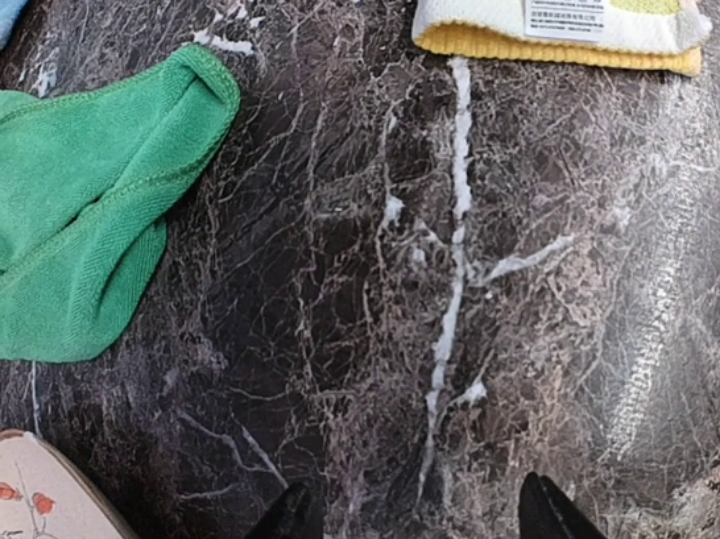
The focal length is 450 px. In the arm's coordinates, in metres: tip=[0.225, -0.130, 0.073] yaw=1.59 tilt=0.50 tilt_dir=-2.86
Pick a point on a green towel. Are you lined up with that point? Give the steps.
Green towel: pixel (95, 162)
Going straight down, the gripper lands at: (445, 424)
Error right in the picture: about -0.153 m
Error up in the picture: about 0.107 m
Picture right, in the arm's axes = (cos(yaw), sin(yaw)) = (cos(1.59), sin(1.59)) = (-0.019, 1.000)
Picture up, in the arm's axes = (-sin(yaw), cos(yaw)) = (-1.000, -0.019)
Move = error right * picture right + error up * picture up = -0.153 * (-0.019, 1.000) + 0.107 * (-1.000, -0.019) = (-0.104, -0.155) m
Target = tip + move = (0.225, -0.130) + (-0.104, -0.155) = (0.121, -0.285) m
Distance to move = sqrt((-0.104)^2 + (-0.155)^2) = 0.187 m
Lined up (within 0.02 m)? 0.187 >= 0.02, so no
